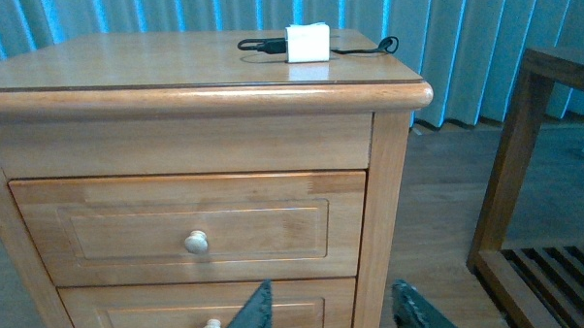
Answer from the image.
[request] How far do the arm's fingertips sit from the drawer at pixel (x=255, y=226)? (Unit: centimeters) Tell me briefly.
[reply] About 33.6 centimeters from the drawer at pixel (x=255, y=226).
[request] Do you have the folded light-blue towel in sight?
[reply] No
